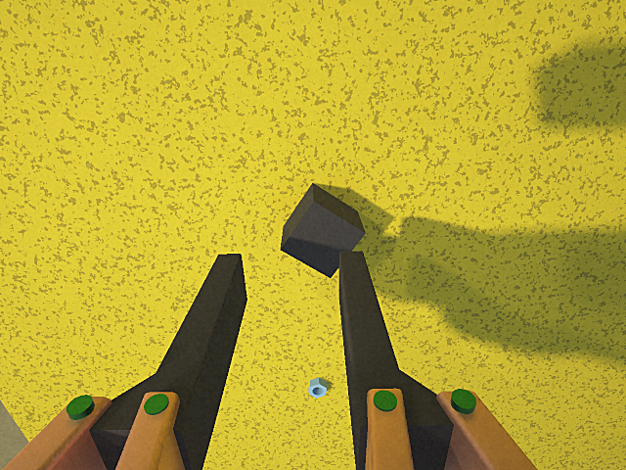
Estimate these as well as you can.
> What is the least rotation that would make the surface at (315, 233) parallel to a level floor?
0°.
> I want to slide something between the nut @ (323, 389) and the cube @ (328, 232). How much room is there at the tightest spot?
0.081 metres.
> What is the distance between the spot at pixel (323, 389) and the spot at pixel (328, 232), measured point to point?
0.109 metres.
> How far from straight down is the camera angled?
24°.
